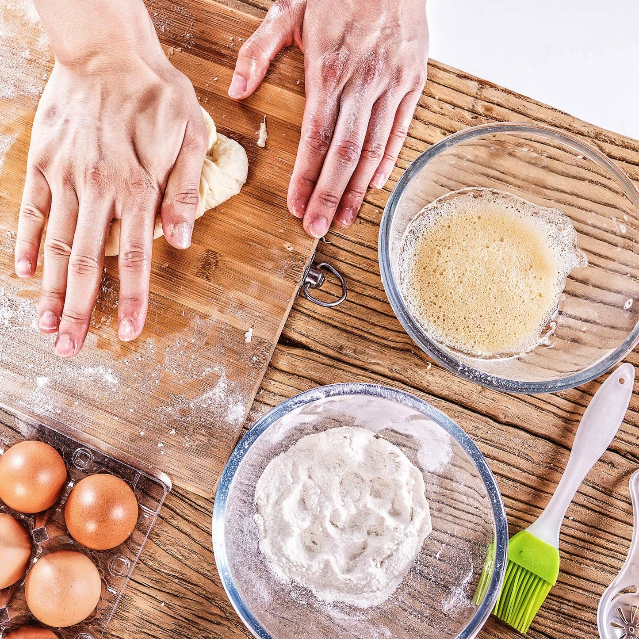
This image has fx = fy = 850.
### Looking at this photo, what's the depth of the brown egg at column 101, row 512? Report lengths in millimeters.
approx. 510 mm

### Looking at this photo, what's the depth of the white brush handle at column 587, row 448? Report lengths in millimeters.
approx. 512 mm

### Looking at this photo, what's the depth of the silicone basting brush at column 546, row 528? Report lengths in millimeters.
approx. 515 mm

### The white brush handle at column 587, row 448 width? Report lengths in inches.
approx. 0.7 in

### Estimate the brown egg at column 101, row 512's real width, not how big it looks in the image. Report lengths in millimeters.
approx. 44 mm

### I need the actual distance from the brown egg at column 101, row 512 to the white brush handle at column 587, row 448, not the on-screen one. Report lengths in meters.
approx. 0.295 m

